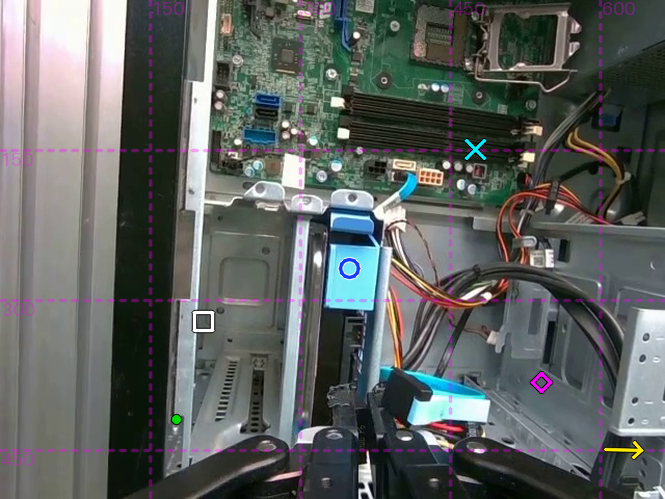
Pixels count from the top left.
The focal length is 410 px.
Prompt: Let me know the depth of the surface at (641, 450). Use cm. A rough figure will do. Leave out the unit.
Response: 21

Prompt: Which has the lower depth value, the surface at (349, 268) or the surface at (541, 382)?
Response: surface at (349, 268)

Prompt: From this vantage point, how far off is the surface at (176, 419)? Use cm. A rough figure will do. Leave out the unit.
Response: 15

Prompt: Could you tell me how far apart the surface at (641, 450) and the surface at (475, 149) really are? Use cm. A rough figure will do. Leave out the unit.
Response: 21

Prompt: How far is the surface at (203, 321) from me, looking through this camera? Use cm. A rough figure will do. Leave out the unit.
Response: 31

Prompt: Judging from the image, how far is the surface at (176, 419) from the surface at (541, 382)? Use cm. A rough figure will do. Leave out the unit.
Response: 26

